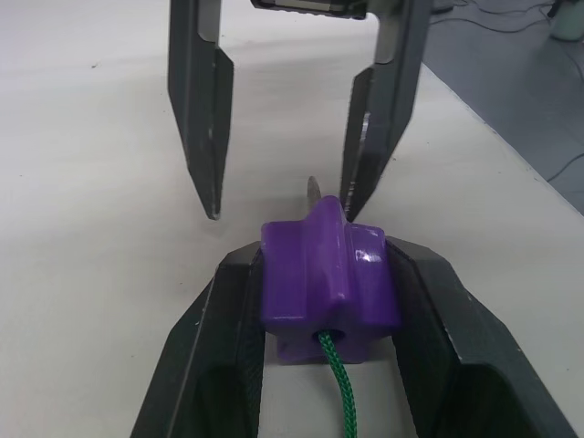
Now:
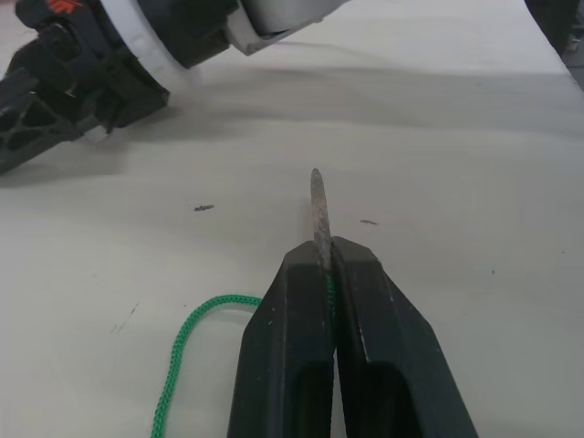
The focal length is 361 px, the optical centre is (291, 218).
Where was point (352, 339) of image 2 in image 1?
on the gripper
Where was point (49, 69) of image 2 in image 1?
out of view
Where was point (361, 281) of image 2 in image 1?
on the gripper
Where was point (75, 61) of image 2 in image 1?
out of view
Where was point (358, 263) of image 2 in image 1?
on the gripper
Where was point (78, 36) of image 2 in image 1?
out of view
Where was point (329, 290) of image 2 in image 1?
on the gripper
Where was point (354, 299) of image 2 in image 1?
on the gripper
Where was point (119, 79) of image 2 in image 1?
out of view
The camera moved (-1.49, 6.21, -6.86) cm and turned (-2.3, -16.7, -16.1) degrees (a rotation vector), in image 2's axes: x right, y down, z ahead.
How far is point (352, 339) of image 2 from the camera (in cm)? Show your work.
Same point in image 1: it moves with the camera, so can't triangulate
Depth ≈ 6.4 cm
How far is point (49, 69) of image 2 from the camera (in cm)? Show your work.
Same point in image 1: out of view, so can't triangulate
Depth ≈ 14.3 cm
